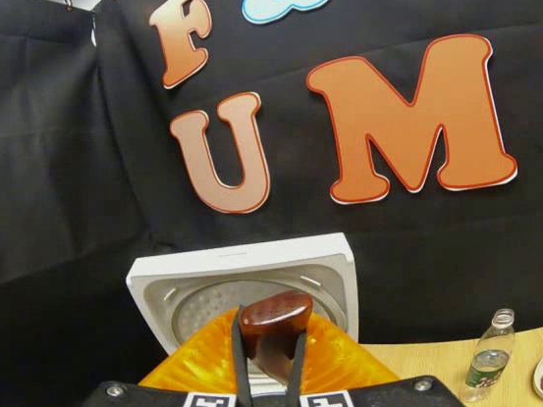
Distance to the surface at (359, 270) exceeds distance to the plastic bottle @ (487, 357) by how much in cm? A rough figure will do. -> 31 centimetres.
depth check: the surface at (94, 66) beyond the lid @ (242, 279)? -> Yes.
How far is the surface at (352, 291) from where the picture was taken in cm? A rough figure will do. -> 29 centimetres.
For this image, is the camera closer to the surface at (432, 209) or not, when compared with the surface at (295, 321)? -> No.
What is the depth value of the surface at (234, 373) in cm? A rough figure will do. -> 9 centimetres.
Measure the straight-line distance from the lid @ (242, 279) to the plastic bottle @ (487, 357). Answer in cm. A rough figure will do. -> 37 centimetres.
